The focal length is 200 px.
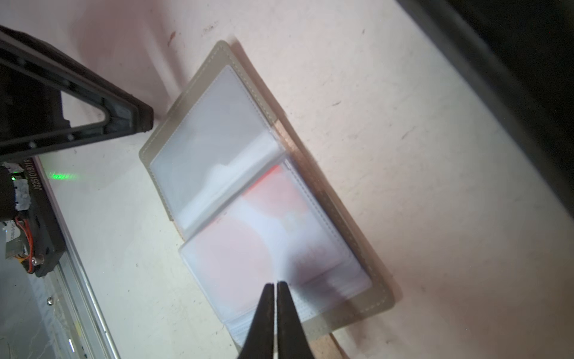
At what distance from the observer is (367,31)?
0.09m

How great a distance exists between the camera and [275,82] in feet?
0.36

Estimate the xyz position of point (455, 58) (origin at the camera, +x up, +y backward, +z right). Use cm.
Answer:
(4.4, -7.9, 7.1)

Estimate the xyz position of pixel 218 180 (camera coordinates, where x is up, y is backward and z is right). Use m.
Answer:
(-0.001, -0.129, -0.038)

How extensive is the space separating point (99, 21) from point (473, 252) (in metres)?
0.30

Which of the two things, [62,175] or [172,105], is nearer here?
[172,105]

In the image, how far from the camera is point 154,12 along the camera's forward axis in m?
0.15

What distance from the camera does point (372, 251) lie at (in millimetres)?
97

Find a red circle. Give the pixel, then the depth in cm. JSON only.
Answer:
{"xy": [286, 194], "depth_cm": 10.6}

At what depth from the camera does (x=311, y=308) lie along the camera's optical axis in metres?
0.11

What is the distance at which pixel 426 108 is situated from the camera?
8.4 centimetres

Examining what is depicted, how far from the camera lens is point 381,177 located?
0.09 m

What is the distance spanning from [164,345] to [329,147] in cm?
20.0

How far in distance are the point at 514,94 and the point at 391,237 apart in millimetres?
67

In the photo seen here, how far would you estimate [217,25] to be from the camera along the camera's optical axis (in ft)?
0.40

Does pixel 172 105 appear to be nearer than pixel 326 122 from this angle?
No

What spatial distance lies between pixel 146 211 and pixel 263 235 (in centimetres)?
11.2
